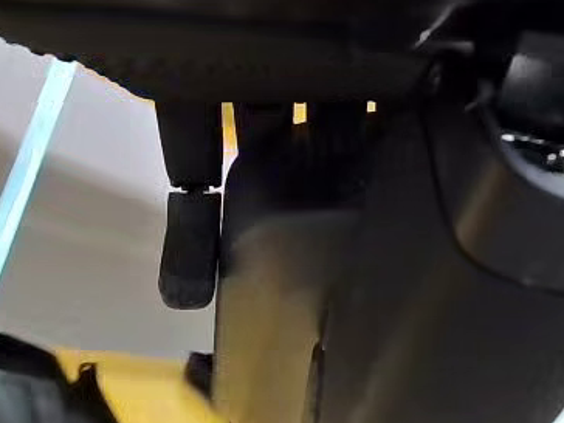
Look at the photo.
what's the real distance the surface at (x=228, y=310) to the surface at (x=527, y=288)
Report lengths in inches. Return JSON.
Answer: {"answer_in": 2.7}
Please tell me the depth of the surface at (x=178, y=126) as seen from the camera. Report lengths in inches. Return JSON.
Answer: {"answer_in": 4.9}
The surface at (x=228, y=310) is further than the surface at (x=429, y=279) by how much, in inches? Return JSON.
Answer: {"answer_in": 1.9}
